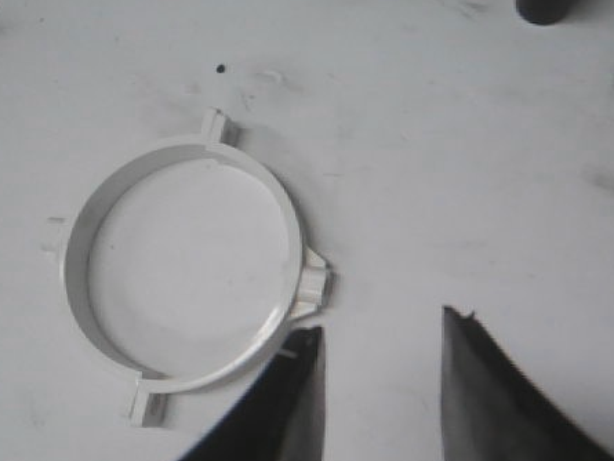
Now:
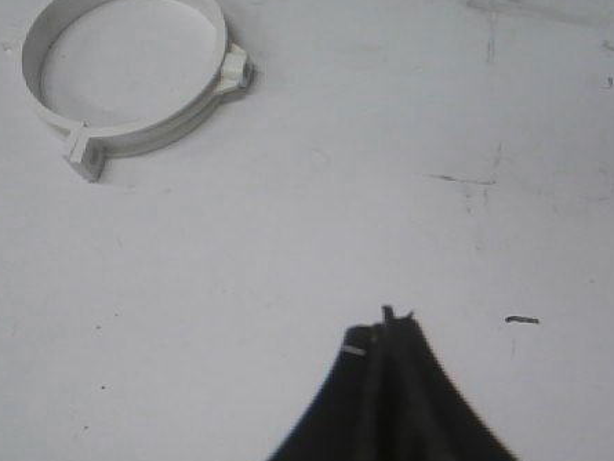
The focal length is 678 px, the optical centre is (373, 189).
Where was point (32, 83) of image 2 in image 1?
[78, 298]
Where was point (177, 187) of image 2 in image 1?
hidden
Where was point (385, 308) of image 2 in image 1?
out of view
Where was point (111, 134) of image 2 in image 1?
[174, 389]
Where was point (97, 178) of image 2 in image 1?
[160, 423]
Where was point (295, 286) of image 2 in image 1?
out of view
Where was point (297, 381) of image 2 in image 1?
out of view
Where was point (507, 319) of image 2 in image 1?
out of view
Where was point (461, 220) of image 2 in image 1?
out of view
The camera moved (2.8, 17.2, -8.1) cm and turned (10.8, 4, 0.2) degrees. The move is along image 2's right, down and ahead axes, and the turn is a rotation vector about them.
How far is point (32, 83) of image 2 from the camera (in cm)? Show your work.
Same point in image 1: (78, 298)
Lens distortion: small
Corrected for the turn = (78, 298) rotated by (-10.8, -4, -0.2) degrees = (3, 443)
Parallax in y = 443 - 83 = 360 px
Pixels from centre = 443 - 189 = 254 px
Depth = (focal length · move down - pixels from centre · move ahead) / parallax = (678 · 17.2 - 254 · (-8.1)) / 360 = (11661.6 - (-2057.4)) / 360 = 13719 / 360 = 38.1 cm
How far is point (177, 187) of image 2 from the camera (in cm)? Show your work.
Same point in image 1: hidden, so can't triangulate
Depth ≈ 36.2 cm
